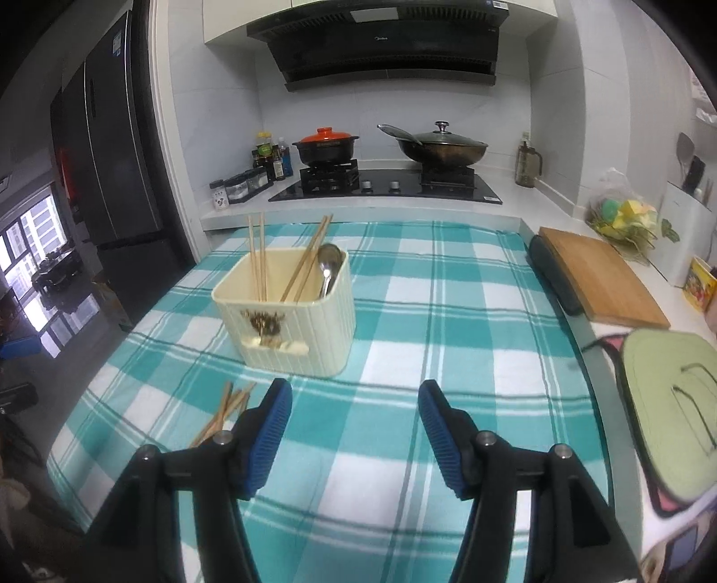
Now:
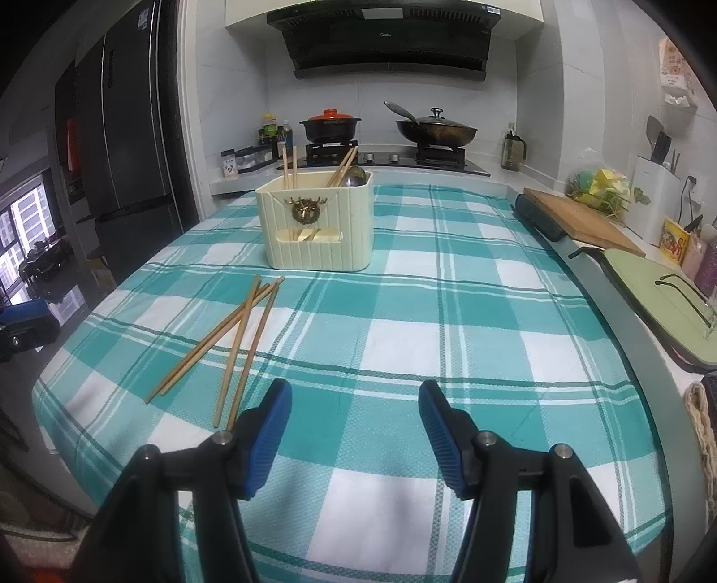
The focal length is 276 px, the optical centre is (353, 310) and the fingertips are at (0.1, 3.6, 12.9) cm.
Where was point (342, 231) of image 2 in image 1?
[307, 344]
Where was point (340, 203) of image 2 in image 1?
[300, 320]
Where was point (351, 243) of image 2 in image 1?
[319, 354]
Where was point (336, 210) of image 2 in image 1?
[297, 325]
